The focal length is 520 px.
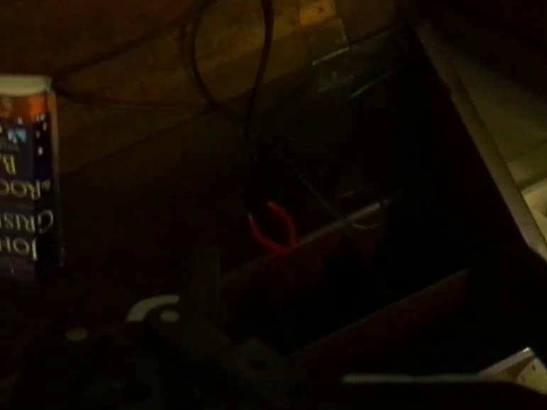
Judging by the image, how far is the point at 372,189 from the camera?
653mm

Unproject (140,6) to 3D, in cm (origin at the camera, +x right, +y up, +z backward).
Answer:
(-11.6, 17.2, -44.6)

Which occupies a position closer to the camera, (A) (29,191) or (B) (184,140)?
(A) (29,191)

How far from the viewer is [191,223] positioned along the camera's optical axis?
23.24 inches

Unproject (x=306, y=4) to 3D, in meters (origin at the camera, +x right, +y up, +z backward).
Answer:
(0.031, 0.193, -0.498)

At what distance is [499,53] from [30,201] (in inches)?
42.87

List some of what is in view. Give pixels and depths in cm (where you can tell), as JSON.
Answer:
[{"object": "red pliers", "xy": [291, 227], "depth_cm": 63.4}, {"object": "ledge", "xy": [335, 227], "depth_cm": 66.5}, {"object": "black cable", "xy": [269, 27]}]

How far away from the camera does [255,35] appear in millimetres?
497

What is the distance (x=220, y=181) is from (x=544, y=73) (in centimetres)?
86.2

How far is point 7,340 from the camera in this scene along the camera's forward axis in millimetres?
606

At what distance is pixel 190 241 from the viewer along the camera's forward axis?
1.987ft

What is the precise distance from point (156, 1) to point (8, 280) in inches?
13.23

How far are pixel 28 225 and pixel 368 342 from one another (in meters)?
0.380

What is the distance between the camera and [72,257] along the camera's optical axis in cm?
56.7

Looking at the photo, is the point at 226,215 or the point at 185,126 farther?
the point at 226,215

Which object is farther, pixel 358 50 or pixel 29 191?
pixel 358 50

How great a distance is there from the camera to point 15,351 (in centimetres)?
61.8

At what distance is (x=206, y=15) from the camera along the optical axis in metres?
0.471
